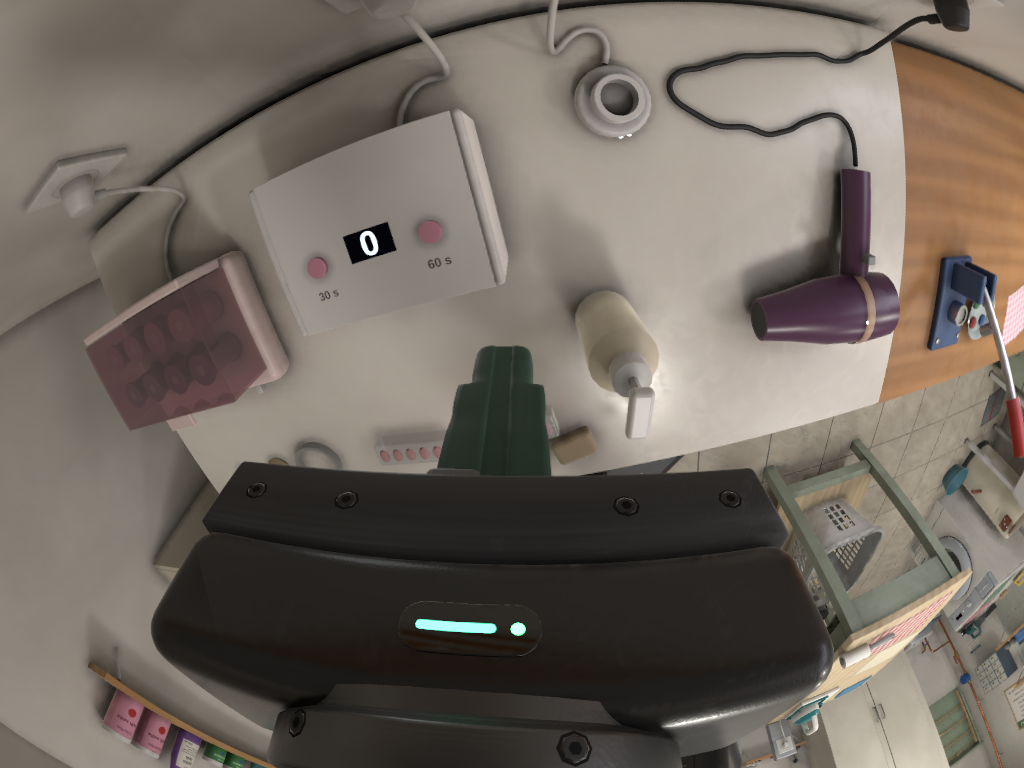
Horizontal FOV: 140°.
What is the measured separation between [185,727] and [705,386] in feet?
4.498

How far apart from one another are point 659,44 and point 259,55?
13.30 inches

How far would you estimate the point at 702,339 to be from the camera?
0.427m

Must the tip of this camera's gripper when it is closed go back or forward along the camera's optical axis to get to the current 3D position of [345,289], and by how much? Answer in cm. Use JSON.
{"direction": "forward", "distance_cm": 15.7}

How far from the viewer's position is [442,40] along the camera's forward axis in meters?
0.283

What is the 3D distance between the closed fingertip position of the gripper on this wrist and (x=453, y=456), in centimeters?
6.8

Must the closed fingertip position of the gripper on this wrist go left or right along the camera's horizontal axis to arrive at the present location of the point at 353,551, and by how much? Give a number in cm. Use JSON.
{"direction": "left", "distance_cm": 2.4}

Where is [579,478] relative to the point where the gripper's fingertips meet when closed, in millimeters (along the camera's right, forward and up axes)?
(15, -87, -24)

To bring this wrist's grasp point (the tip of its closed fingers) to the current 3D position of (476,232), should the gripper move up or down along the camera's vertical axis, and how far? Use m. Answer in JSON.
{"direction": "up", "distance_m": 0.106}

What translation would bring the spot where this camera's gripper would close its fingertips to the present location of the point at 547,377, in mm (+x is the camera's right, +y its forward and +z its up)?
(41, 292, 1)

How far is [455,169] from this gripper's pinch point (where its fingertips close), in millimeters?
188

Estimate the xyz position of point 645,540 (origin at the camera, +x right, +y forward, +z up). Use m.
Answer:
(0.022, 0.063, -0.025)

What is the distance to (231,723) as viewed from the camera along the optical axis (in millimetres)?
793

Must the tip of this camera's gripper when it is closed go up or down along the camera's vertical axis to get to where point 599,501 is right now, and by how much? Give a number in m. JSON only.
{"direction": "down", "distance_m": 0.027}

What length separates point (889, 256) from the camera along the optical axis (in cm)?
35.6

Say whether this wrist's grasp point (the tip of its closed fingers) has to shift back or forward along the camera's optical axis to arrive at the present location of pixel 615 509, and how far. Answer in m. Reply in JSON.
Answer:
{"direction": "back", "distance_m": 0.095}

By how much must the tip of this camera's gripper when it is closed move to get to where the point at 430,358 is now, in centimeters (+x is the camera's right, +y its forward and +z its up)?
(-8.5, 28.3, 2.2)

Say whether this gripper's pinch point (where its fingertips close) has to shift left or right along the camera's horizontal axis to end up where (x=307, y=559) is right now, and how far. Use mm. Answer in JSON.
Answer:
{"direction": "left", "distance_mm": 30}

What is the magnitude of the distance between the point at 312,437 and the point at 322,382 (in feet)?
0.303

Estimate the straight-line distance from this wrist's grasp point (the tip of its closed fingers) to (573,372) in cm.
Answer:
29.7
